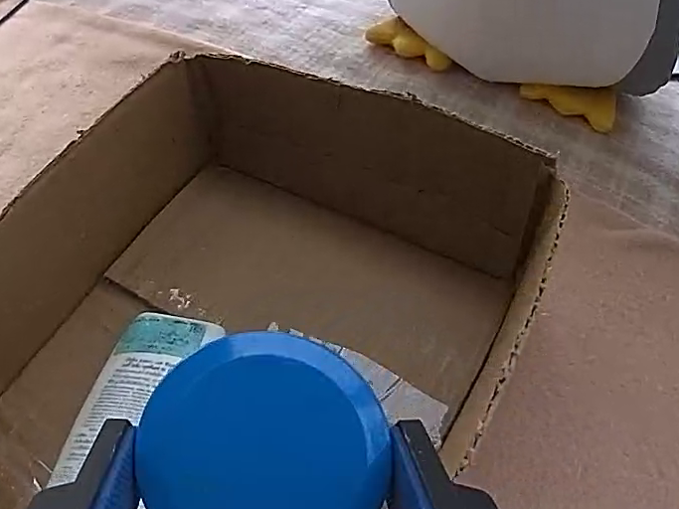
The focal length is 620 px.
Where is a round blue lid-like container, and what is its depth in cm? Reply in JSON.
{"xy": [265, 439], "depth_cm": 10.6}
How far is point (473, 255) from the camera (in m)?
0.232
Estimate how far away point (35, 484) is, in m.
0.204
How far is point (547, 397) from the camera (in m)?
0.205
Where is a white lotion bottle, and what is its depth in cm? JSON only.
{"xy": [155, 341], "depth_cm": 21.4}
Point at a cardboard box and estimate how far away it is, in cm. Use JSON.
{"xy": [238, 193], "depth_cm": 27.4}
